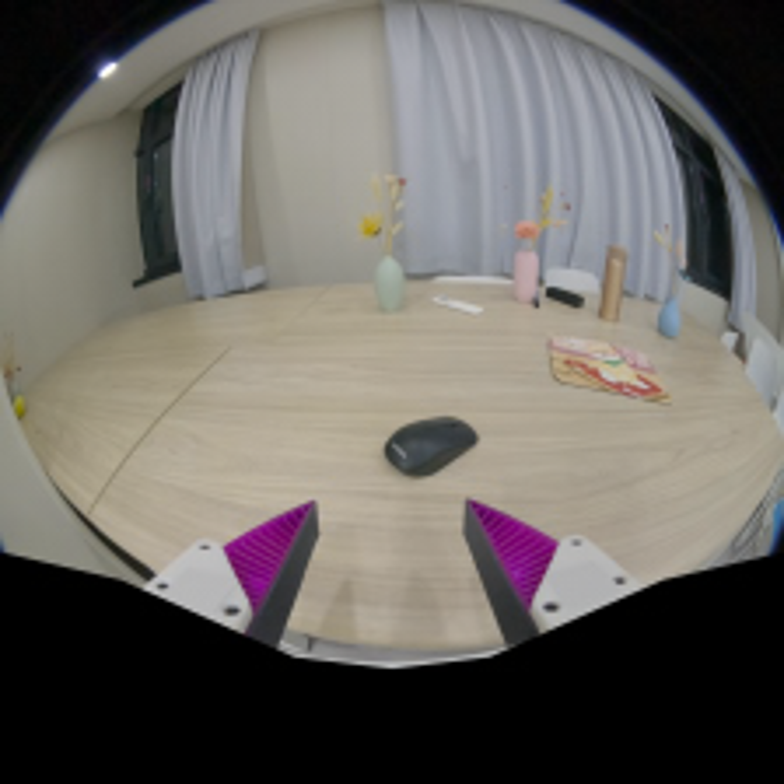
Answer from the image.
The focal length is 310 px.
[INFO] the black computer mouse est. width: 5.1 cm
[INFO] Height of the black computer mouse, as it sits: 3.0 cm
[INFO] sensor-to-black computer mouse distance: 30.8 cm
